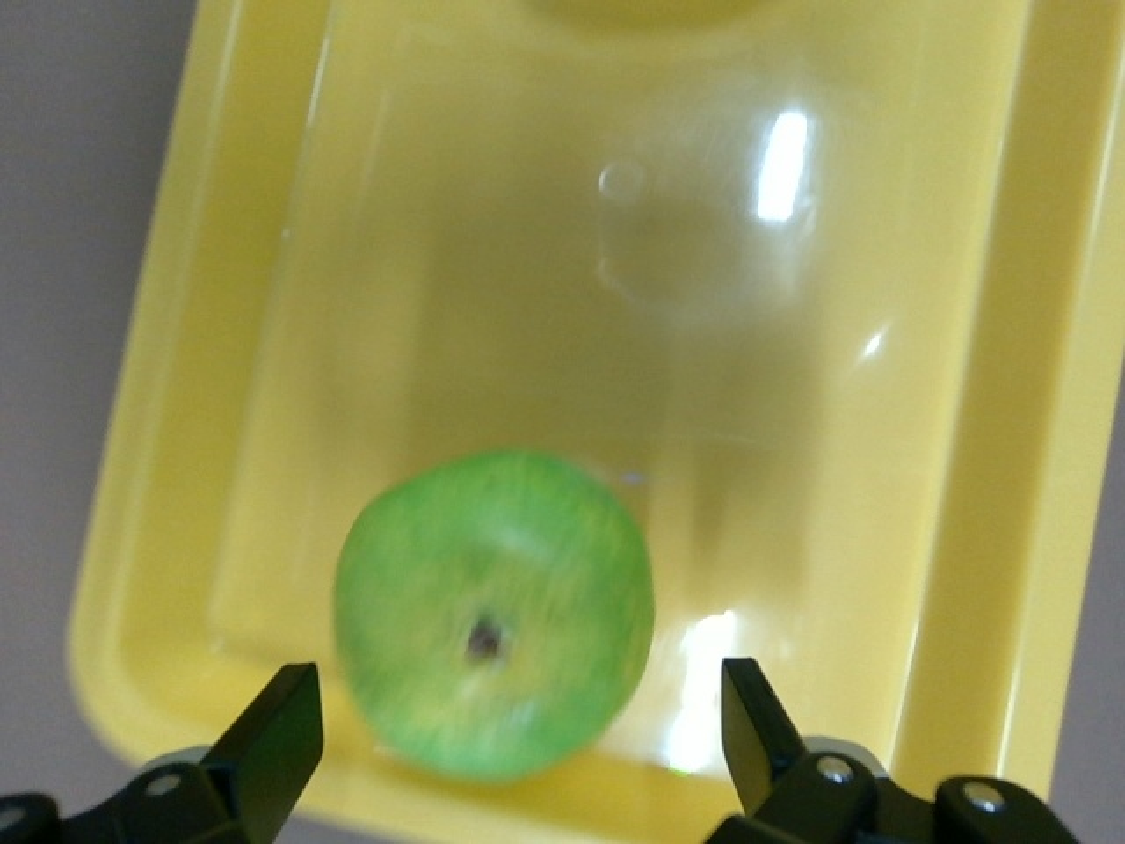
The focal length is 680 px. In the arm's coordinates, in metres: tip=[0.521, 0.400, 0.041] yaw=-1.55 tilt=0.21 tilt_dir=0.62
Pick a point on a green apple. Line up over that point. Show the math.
Green apple: at (496, 612)
Spot straight below the gripper: (521, 672)
Offset right in the picture ≈ 0.000 m
Offset up in the picture ≈ 0.021 m
Picture right, in the arm's axes = (cos(yaw), sin(yaw)) = (cos(-1.55), sin(-1.55)) = (0.021, -1.000)
Picture up, in the arm's axes = (-sin(yaw), cos(yaw)) = (1.000, 0.021)
Move = offset right * picture right + offset up * picture up = 0.000 * (0.021, -1.000) + 0.021 * (1.000, 0.021) = (0.021, 0.000) m
Goal = tip + move = (0.521, 0.400) + (0.021, 0.000) = (0.542, 0.400) m
Distance to move = sqrt(0.021^2 + 0.000^2) = 0.021 m
Lined up already (within 0.02 m)? 0.021 >= 0.02, so no
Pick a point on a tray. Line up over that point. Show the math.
Tray: at (994, 442)
Spot straight below the gripper: (521, 672)
Offset right in the picture ≈ 0.125 m
Offset up in the picture ≈ 0.054 m
Picture right, in the arm's axes = (cos(yaw), sin(yaw)) = (cos(-1.55), sin(-1.55)) = (0.021, -1.000)
Picture up, in the arm's axes = (-sin(yaw), cos(yaw)) = (1.000, 0.021)
Move = offset right * picture right + offset up * picture up = 0.125 * (0.021, -1.000) + 0.054 * (1.000, 0.021) = (0.057, -0.124) m
Goal = tip + move = (0.521, 0.400) + (0.057, -0.124) = (0.578, 0.276) m
Distance to move = sqrt(0.057^2 + (-0.124)^2) = 0.136 m
Lined up already (within 0.02 m)? 0.136 >= 0.02, so no
